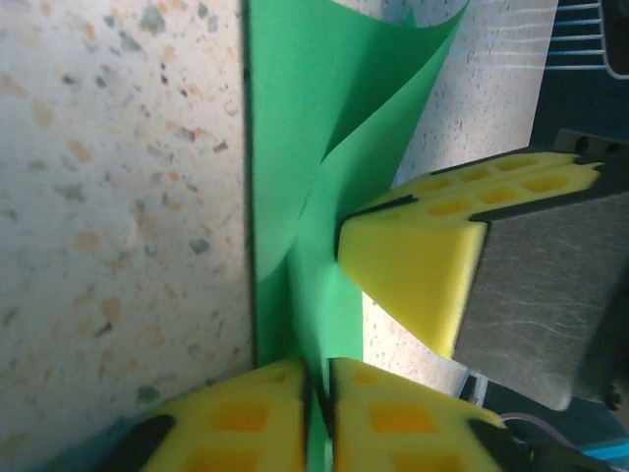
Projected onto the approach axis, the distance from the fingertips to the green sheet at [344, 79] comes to 3.2 cm.
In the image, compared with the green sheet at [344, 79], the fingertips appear lower.
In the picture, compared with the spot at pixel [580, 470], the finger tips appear higher.
